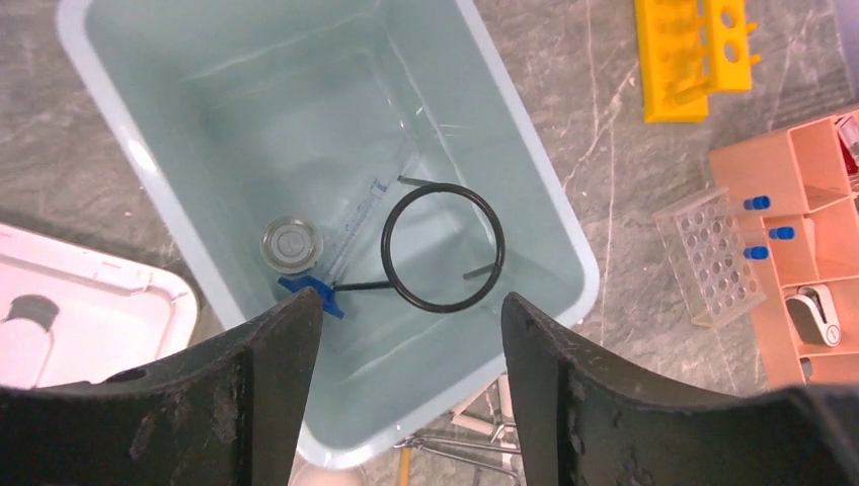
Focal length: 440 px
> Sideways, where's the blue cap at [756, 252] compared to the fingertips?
31.1 cm to the right.
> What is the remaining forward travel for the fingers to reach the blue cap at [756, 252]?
17.3 cm.
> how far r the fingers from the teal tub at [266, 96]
29.2 cm.
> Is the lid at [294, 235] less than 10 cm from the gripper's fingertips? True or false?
False.
